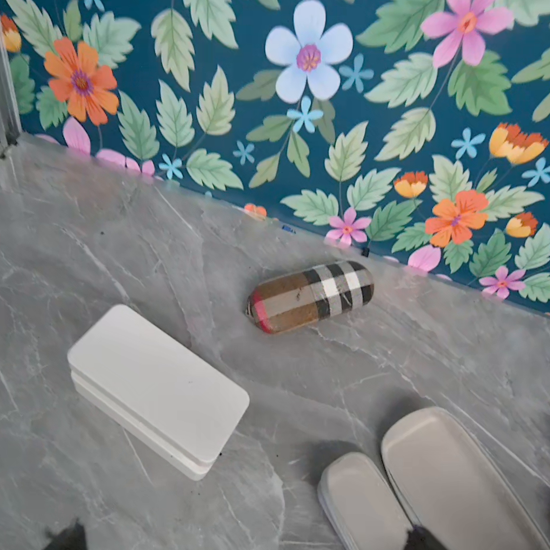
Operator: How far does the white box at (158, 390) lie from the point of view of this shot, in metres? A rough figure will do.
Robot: 0.31 m
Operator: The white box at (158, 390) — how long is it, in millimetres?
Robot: 140 mm
